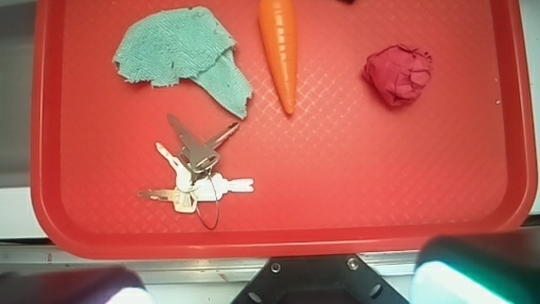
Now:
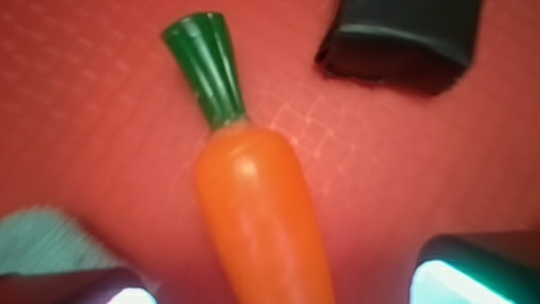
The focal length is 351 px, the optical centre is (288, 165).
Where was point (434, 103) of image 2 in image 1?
[352, 7]
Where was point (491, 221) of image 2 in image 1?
[366, 55]
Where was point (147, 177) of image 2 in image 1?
[238, 13]
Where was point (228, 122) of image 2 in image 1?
out of view
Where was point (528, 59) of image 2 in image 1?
out of view
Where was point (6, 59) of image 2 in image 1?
out of view
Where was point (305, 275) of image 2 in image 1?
[289, 43]
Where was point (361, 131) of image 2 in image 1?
[321, 12]
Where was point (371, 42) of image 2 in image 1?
out of view
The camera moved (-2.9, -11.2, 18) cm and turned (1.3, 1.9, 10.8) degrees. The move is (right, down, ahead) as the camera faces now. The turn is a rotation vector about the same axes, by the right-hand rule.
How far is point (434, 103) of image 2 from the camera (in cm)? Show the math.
In image 1: (352, 7)
Lens distortion: small
With the camera's turn undone = (352, 7) rotated by (-1.3, -1.9, -10.8) degrees = (310, 9)
Disparity in x = 310 − 434 = -124 px
Pixels from centre = 310 − 288 = 22 px
Depth = (focal length × move right − pixels from centre × move ahead) / disparity = (351 × (-2.9) − 22 × 18) / (-124) = (-1017.9 − 396) / (-124) = -1413.9 / (-124) = 11.4 cm
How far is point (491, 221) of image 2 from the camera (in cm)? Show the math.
In image 1: (366, 55)
Lens distortion: too large to triangulate
Depth by eye ≈ 11.2 cm
